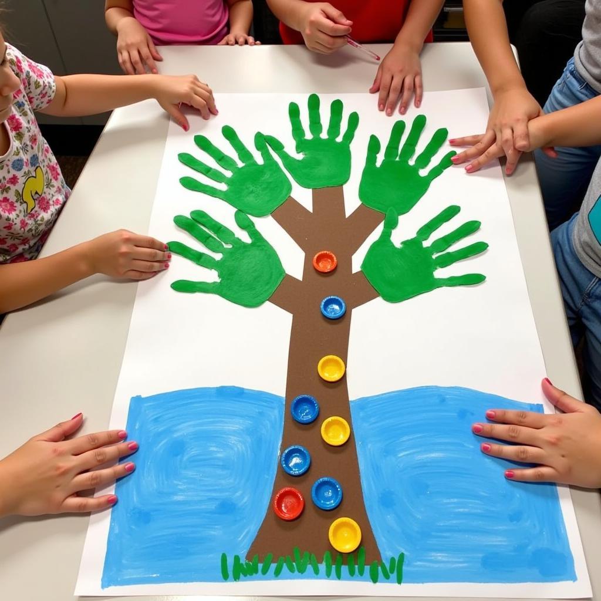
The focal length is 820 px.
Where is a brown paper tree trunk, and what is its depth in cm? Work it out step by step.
Pixel: (307, 378)
Endpoints: (314, 553), (328, 189)
Span in pixels = sqrt((328 - 314)**2 + (553 - 189)**2) = 364 px
Physical span ~ 40.7 cm
Depth = focal length * physical span / span in pixels = 820 * 40.7 / 364 = 91.7 cm
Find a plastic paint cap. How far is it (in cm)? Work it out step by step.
Pixel: (344, 534)
Endpoints: (341, 517), (348, 552)
Span in pixels = sqrt((348 - 341)**2 + (552 - 517)**2) = 36 px
Physical span ~ 3.5 cm
Depth = focal length * physical span / span in pixels = 820 * 3.5 / 36 = 79.7 cm
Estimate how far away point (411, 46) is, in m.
1.18
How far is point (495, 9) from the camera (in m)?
1.16
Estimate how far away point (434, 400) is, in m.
0.87
